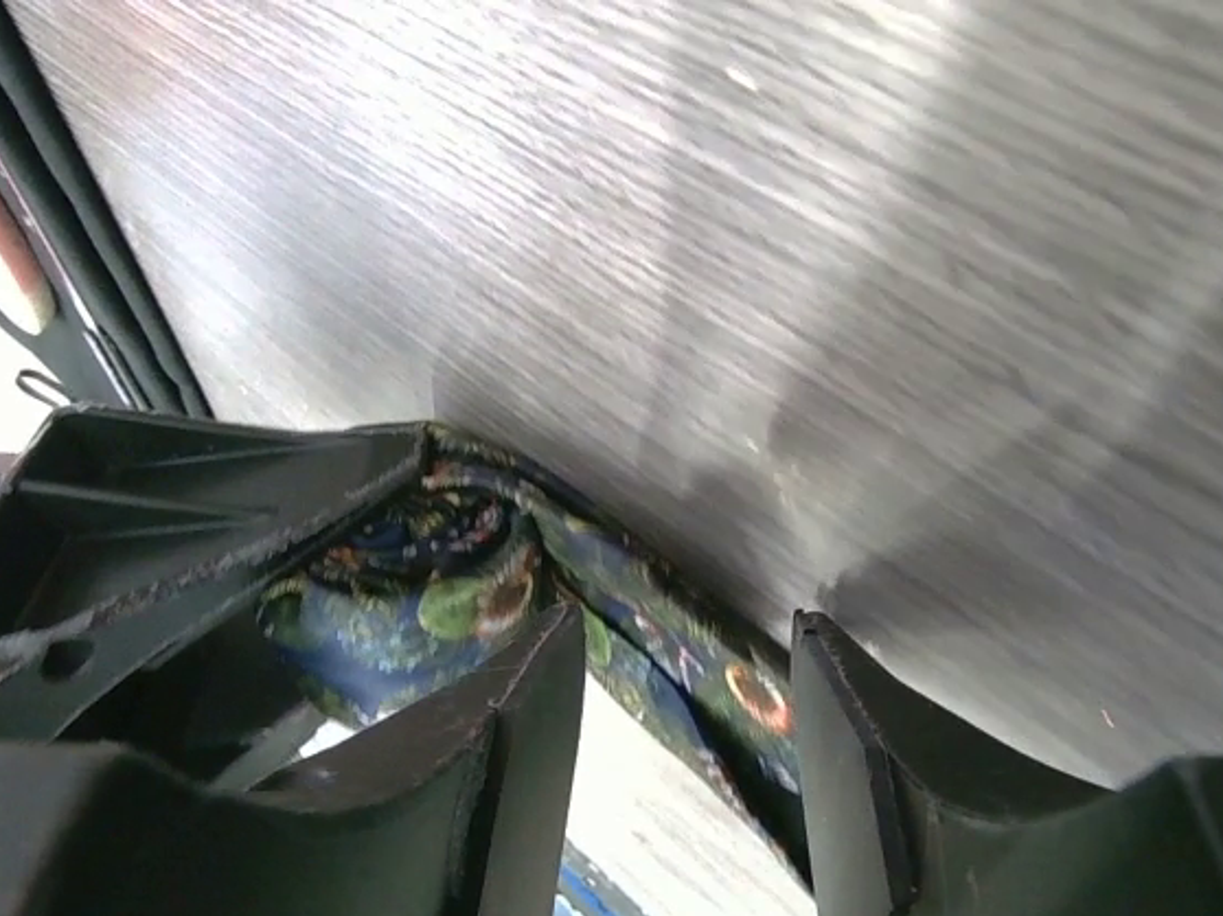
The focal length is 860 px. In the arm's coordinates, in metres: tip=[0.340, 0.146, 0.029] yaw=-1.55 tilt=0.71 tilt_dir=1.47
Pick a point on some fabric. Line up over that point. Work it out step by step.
Fabric: pixel (404, 608)
Where the gripper would land: (747, 568)
Gap right in the picture ≈ -0.055 m
Gap up in the picture ≈ -0.018 m
Picture right, in the arm's axes = (cos(yaw), sin(yaw)) = (cos(-1.55), sin(-1.55)) = (0.021, -1.000)
Picture up, in the arm's axes = (-sin(yaw), cos(yaw)) = (1.000, 0.021)
Move = gap right × picture right + gap up × picture up = -0.055 × (0.021, -1.000) + (-0.018) × (1.000, 0.021) = (-0.019, 0.055) m
New position = tip + move = (0.340, 0.146) + (-0.019, 0.055) = (0.321, 0.201) m
Length of the move = √((-0.019)² + 0.055²) = 0.058 m
Already lined up (within 0.02 m)? 0.058 ≥ 0.02, so no
